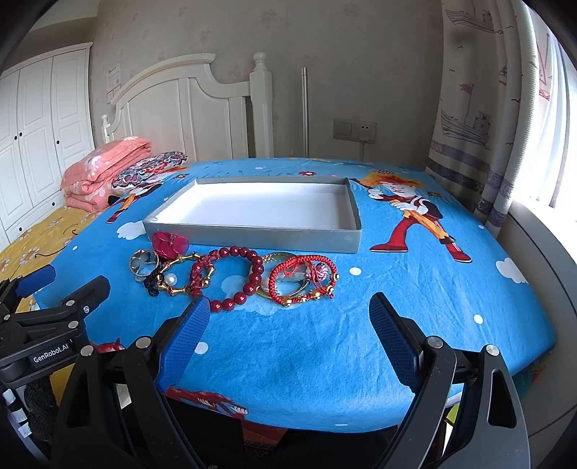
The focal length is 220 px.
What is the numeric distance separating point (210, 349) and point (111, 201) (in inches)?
40.92

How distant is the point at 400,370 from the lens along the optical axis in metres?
0.069

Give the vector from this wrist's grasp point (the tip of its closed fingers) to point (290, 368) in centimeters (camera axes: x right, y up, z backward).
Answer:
(-0.1, -5.8, -1.3)

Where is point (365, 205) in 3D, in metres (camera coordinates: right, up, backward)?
(0.126, 0.057, -0.356)

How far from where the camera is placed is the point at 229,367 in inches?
5.60

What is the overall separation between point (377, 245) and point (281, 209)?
0.509 feet

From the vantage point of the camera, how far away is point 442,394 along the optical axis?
0.041 metres

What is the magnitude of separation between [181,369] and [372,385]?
127mm

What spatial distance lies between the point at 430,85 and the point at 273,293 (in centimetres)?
93.5

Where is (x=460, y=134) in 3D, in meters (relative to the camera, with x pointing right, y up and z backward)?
(0.449, 0.275, -0.408)

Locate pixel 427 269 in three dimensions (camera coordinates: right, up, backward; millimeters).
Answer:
(158, -36, -220)

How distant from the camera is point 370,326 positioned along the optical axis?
16.9cm

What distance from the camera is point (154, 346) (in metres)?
0.065

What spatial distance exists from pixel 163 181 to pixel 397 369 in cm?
61.2

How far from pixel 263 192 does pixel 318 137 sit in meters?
0.611

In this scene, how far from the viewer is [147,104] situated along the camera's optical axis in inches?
37.99

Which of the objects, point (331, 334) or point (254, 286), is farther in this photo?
point (254, 286)

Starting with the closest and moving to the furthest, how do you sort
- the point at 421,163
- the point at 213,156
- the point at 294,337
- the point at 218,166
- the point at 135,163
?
the point at 294,337, the point at 218,166, the point at 421,163, the point at 135,163, the point at 213,156

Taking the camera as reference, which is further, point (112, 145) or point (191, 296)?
point (112, 145)

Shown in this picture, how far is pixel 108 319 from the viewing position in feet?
0.544

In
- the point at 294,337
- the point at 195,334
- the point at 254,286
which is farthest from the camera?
the point at 254,286

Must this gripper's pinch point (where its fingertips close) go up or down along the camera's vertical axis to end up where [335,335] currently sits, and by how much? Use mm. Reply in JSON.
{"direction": "down", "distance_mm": 41}

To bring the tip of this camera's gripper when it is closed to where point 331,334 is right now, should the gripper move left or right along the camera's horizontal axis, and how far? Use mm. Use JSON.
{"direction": "right", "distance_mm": 32}

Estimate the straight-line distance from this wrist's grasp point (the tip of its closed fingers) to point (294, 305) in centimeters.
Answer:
6.9

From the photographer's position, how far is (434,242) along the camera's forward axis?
26.2cm

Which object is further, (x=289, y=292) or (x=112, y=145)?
(x=112, y=145)

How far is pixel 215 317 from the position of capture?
18.3 cm
